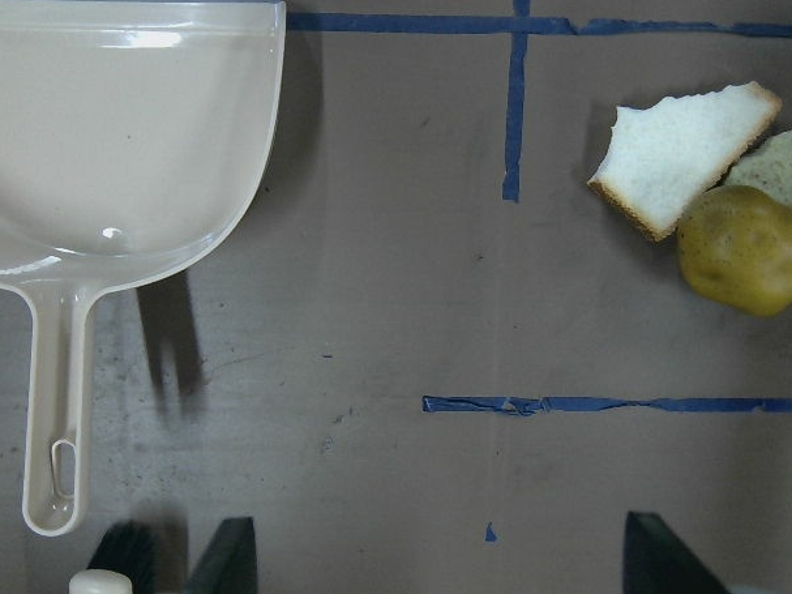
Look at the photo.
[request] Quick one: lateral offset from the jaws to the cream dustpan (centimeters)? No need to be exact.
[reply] left: 18
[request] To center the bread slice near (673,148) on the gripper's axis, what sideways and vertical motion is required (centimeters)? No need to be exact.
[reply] right: 16 / up: 14
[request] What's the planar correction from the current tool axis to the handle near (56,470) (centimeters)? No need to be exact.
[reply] left: 19 / down: 4
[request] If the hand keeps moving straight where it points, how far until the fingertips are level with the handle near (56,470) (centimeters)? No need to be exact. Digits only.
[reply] 16
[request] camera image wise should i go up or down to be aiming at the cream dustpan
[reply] up
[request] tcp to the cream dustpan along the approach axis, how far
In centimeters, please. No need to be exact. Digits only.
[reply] 22
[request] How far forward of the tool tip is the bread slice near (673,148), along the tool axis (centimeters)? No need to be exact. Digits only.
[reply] 22
